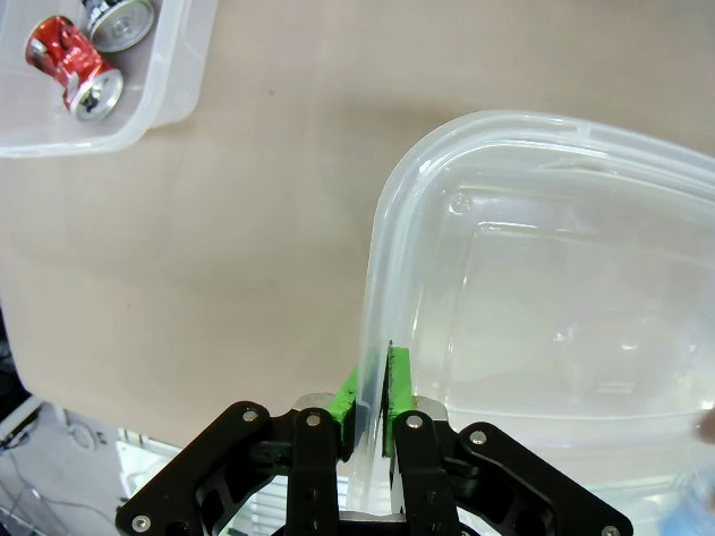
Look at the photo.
**Which object has the greater depth, the point at (308, 35) or the point at (70, 296)?**
the point at (70, 296)

**Tell me how far into the scene the point at (56, 207) sits, measured from the camera.**
309 mm

**distance from camera to the point at (292, 31)?**
259 mm

